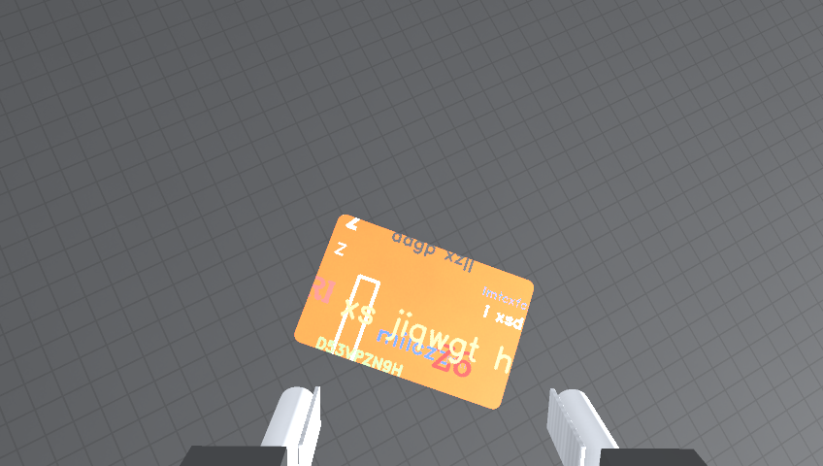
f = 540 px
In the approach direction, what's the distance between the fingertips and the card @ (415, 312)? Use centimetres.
Only counting the approach direction, the card @ (415, 312) is forward of the fingertip plane by 7.5 cm.

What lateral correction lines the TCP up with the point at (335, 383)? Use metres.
The sideways correction needed to align the end effector with the point at (335, 383) is 0.035 m to the left.

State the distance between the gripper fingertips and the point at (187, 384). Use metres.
The point at (187, 384) is located 0.108 m from the end effector's fingertips.

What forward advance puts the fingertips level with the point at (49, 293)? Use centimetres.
The gripper's remaining advance to be level with the point at (49, 293) is 6.5 cm.

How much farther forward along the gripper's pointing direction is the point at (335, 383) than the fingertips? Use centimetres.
In the gripper's forward direction, the gap from the tips to the point at (335, 383) measures 6.1 cm.

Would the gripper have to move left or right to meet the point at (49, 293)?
The lateral correction needed for the point at (49, 293) is to the left.

